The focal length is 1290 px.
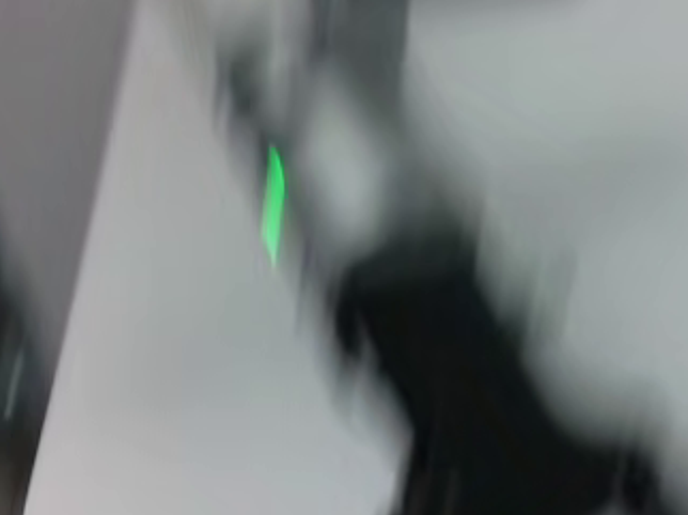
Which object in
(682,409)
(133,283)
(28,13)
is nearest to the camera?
(682,409)

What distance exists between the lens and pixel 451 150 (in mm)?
591

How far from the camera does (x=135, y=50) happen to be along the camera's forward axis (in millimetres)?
670

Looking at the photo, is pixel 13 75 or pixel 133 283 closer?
pixel 133 283

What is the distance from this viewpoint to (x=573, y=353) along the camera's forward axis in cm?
51.1

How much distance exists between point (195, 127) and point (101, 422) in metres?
0.16

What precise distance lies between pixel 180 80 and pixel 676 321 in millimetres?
279

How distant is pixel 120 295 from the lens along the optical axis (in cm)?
57.1

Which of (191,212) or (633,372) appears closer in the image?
(633,372)

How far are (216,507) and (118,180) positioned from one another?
7.30 inches

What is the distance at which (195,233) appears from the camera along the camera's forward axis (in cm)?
58.6

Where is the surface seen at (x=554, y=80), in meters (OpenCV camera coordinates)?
(0.099, -0.084, 0.609)

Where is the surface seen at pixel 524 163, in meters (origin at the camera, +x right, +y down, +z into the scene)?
(0.081, -0.043, 0.579)

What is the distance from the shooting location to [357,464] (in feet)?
1.63

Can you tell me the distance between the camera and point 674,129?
0.58 meters

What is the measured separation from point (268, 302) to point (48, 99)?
42.1cm

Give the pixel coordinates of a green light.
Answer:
[276, 197]

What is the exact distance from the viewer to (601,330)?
0.52 m
